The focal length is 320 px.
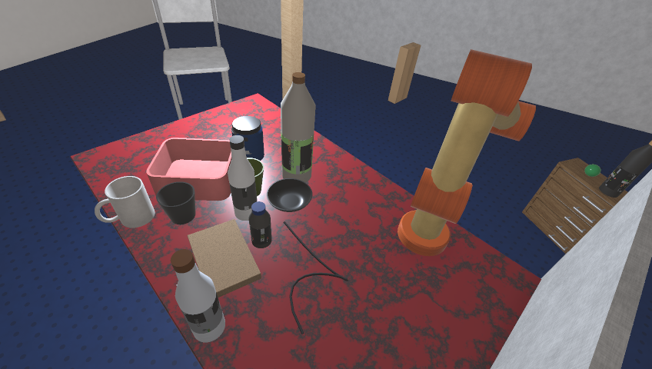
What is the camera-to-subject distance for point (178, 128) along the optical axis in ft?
3.554

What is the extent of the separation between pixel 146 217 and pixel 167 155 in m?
0.216

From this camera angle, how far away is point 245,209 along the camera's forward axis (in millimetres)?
785

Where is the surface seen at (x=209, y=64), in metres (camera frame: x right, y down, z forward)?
(-0.840, -0.868, 2.298)

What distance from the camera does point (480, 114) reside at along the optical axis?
0.582m

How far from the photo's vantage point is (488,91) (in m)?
0.551

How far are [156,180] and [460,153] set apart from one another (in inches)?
28.07

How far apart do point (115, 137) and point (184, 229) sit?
201.5 cm

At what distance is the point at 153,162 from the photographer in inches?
32.73

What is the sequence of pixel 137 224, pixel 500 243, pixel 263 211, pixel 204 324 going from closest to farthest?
1. pixel 204 324
2. pixel 263 211
3. pixel 137 224
4. pixel 500 243

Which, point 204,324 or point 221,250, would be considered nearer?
point 204,324

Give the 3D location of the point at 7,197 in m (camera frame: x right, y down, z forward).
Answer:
(-1.850, 0.074, 1.850)

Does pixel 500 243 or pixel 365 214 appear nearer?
pixel 365 214

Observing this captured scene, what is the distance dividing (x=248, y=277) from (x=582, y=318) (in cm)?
55.3

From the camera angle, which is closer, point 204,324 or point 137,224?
point 204,324

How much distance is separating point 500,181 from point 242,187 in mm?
2140

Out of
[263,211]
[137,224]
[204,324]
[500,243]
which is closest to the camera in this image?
[204,324]

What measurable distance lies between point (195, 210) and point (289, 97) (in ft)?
1.239

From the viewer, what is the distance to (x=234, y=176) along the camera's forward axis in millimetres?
716

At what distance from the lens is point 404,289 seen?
0.706 m

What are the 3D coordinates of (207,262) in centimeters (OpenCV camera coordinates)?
(-25.6, 17.0, 69.2)

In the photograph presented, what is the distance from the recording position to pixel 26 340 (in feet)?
4.294

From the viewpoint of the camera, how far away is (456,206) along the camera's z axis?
26.19 inches
